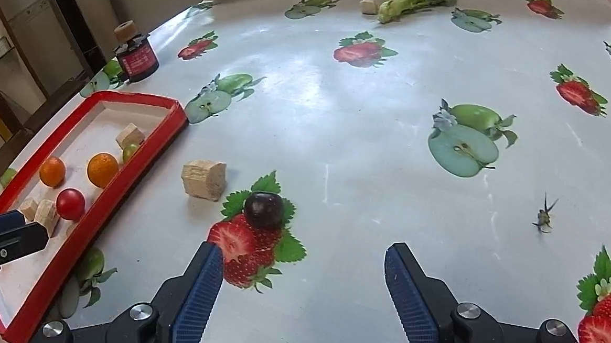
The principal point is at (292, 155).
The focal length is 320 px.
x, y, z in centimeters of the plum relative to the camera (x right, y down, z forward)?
-2.5, 3.0, 21.0
